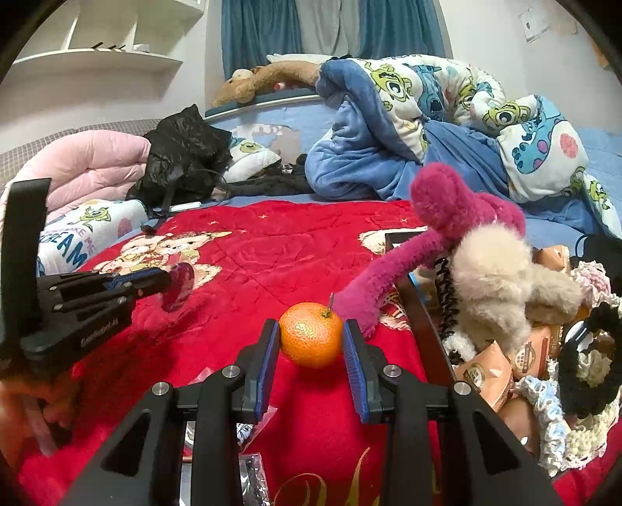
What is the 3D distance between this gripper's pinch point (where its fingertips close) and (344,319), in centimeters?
5.6

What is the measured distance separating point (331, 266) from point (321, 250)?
62 mm

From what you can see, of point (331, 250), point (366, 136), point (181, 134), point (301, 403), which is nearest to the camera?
point (301, 403)

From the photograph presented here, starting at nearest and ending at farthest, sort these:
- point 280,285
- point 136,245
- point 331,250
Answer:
point 280,285, point 331,250, point 136,245

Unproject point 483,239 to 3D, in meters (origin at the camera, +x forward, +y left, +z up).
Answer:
(0.112, -0.101, 0.014)

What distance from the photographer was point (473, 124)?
26.01 inches

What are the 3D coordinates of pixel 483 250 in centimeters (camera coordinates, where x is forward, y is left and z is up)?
(11.0, -9.9, 0.8)

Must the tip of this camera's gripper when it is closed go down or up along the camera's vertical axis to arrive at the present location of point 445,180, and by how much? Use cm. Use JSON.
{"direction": "up", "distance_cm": 8.5}

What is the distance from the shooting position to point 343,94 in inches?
26.48

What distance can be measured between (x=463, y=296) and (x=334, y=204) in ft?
1.66

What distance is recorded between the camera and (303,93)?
1.00 metres

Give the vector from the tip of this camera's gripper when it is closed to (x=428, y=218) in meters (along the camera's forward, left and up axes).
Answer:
(0.002, -0.071, 0.065)

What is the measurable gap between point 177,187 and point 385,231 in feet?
2.70

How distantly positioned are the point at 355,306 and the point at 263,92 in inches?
53.42

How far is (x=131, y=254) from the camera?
1.356 feet

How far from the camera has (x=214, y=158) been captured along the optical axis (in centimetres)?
103.1

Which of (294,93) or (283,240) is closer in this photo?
(283,240)

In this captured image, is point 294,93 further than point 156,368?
Yes

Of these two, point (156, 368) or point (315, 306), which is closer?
point (315, 306)

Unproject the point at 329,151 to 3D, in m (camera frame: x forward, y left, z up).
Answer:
(0.732, -0.065, 0.375)

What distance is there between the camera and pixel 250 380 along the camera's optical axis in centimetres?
7.2

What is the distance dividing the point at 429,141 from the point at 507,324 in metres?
0.76

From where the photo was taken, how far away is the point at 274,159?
1173 mm

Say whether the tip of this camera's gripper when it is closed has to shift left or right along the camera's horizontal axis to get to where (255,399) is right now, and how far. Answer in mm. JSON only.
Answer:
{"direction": "left", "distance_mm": 18}

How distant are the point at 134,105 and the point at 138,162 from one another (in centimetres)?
66.4

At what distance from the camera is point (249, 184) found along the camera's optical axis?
961 millimetres

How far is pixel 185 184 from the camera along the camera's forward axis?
0.84 m
